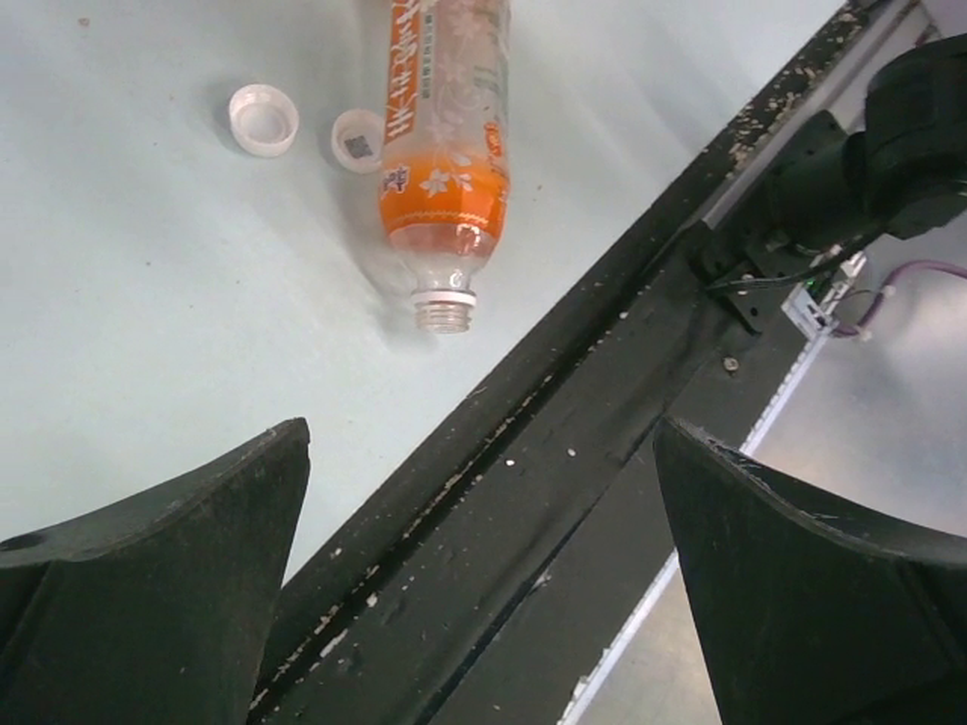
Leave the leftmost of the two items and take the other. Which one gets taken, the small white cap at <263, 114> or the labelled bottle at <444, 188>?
the labelled bottle

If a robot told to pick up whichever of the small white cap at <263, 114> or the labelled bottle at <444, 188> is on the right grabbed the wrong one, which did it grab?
the small white cap

